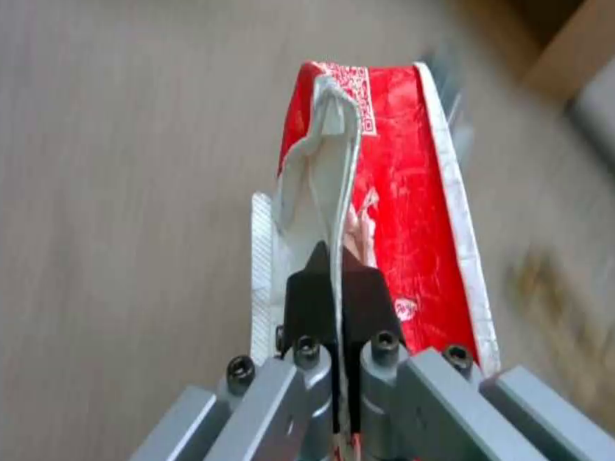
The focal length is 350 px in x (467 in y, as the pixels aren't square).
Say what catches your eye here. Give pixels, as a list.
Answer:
- crumpled red-and-white foil wrapper (390, 208)

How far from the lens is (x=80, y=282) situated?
0.204 metres

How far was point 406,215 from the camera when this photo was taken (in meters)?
0.155

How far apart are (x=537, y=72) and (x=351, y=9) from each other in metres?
0.593

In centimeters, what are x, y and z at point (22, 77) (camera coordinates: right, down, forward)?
(-20.8, -8.3, 24.8)

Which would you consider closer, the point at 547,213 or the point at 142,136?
the point at 142,136

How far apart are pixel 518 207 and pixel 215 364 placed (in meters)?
0.564

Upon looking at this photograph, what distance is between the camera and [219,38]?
39.3 cm

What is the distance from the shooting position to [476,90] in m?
0.790

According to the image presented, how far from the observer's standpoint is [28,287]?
19.0 cm

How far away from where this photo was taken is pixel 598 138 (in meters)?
1.050

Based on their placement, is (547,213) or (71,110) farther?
(547,213)

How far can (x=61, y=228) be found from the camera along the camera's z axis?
0.213m

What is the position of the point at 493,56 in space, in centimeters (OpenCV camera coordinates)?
(53.6, -37.7, 99.1)

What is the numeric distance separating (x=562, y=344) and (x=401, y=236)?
372mm

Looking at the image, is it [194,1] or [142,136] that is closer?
[142,136]

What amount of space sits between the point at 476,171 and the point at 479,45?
0.607 m

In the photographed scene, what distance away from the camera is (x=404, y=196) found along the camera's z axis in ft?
0.515
